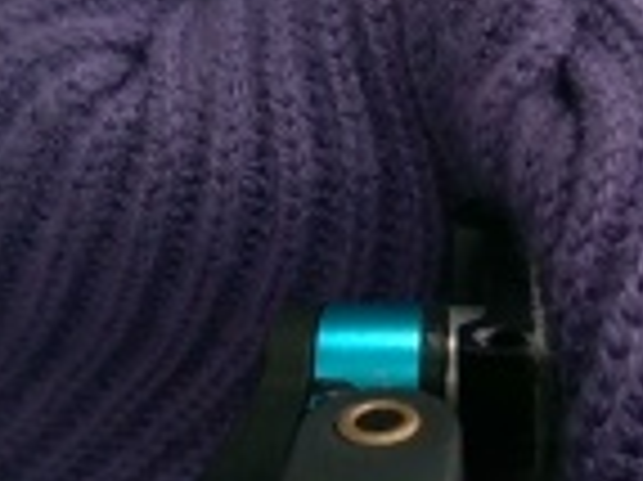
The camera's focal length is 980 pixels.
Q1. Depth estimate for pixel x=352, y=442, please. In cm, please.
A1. Pixel x=352, y=442 has a depth from the camera of 7.0 cm.

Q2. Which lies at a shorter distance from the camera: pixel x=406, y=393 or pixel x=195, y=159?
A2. Of the two, pixel x=406, y=393 and pixel x=195, y=159, the one nearest the camera is pixel x=406, y=393.

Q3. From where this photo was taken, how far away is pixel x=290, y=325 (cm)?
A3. The estimated depth of pixel x=290, y=325 from the camera is 9.0 cm.

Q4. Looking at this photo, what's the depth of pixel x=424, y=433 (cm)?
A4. In this image, the depth of pixel x=424, y=433 is roughly 7.0 cm.

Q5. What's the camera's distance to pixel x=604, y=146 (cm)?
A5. Pixel x=604, y=146 has a depth from the camera of 8.7 cm.

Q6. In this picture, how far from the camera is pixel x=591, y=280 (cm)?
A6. Along the camera's viewing axis, pixel x=591, y=280 is 8.3 cm out.

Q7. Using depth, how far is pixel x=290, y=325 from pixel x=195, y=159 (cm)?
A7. The distance from pixel x=290, y=325 to pixel x=195, y=159 is 2.2 cm.

